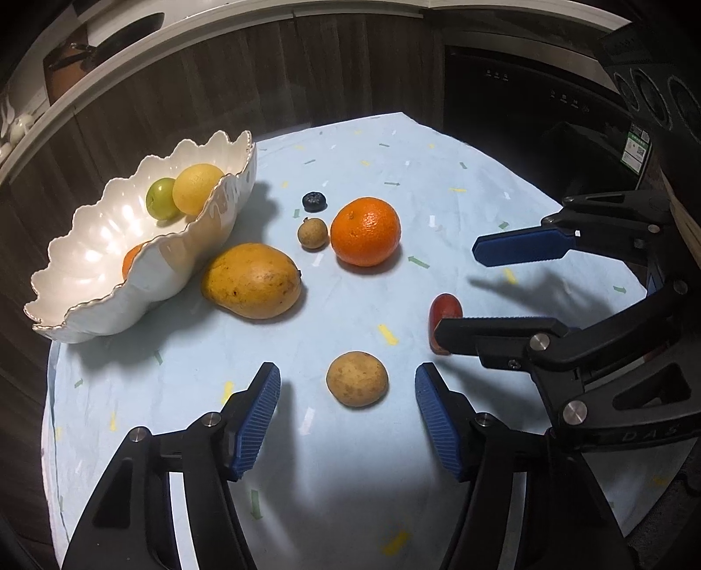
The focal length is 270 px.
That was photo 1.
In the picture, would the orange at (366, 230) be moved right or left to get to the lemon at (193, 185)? left
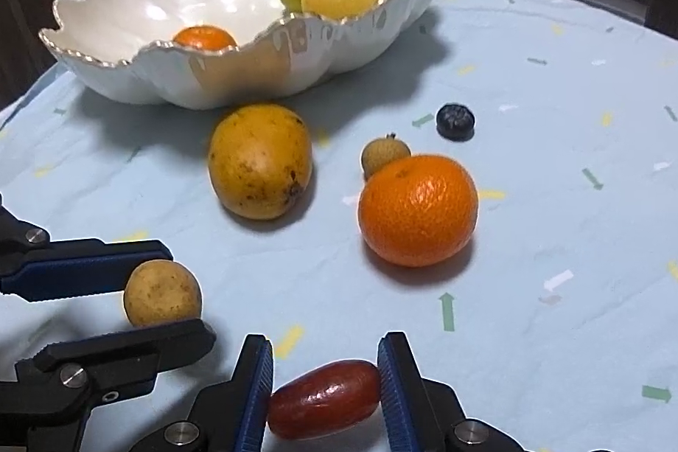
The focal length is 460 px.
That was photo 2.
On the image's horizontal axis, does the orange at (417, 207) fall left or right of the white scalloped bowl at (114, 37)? right
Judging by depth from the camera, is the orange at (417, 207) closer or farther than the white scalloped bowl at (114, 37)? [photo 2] closer
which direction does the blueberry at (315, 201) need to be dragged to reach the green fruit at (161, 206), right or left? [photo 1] left
